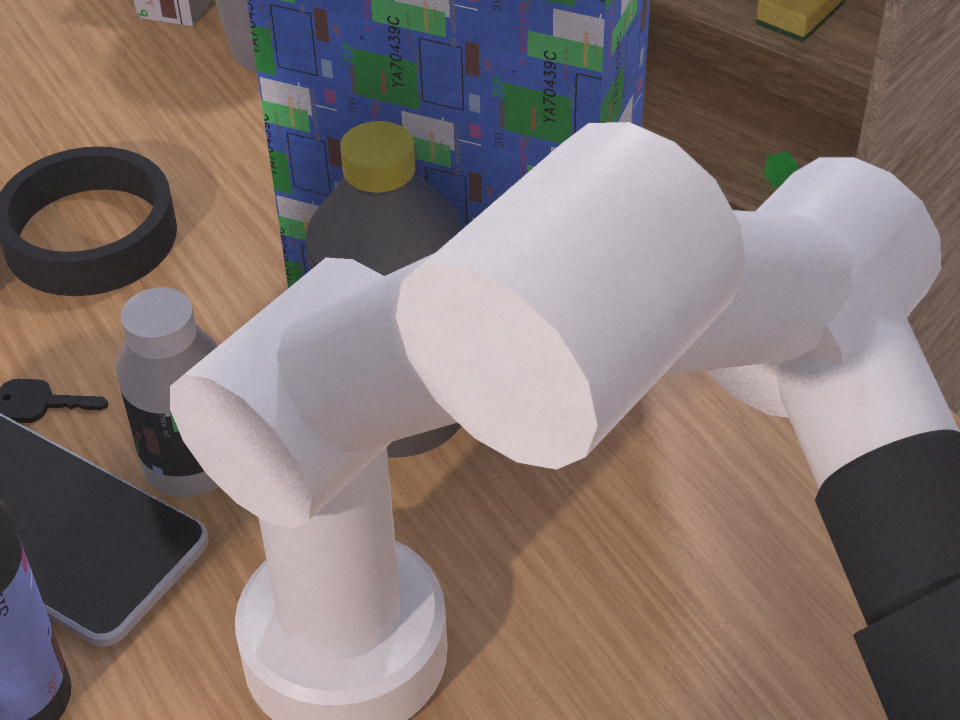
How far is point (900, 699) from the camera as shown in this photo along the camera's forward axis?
20.02 inches

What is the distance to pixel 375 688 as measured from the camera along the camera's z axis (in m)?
0.631

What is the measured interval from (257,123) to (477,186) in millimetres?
254

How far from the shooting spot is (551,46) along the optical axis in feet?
2.120

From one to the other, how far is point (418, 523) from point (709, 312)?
320 mm

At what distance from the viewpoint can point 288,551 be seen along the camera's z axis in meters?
0.592

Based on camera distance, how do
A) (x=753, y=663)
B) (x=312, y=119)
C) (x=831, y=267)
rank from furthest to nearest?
(x=312, y=119) > (x=753, y=663) > (x=831, y=267)

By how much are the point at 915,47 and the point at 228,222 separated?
624mm

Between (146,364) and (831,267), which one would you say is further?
(146,364)

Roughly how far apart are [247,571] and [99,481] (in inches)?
3.30

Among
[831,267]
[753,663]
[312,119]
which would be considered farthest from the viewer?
[312,119]

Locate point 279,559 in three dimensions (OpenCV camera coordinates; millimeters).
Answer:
(-74, 74, 601)

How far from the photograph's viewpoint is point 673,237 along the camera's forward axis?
415 mm

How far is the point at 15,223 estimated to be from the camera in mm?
858

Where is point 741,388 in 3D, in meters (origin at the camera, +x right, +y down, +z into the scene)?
(0.092, 0.010, 0.576)

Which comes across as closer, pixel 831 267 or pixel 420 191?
pixel 831 267

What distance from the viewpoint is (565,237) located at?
1.321 feet

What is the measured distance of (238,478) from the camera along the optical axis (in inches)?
21.86

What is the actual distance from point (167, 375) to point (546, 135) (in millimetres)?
189

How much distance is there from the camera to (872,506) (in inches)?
20.43

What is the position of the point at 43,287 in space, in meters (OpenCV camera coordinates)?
(-0.223, -0.037, 0.833)

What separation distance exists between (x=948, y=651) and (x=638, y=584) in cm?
22.0
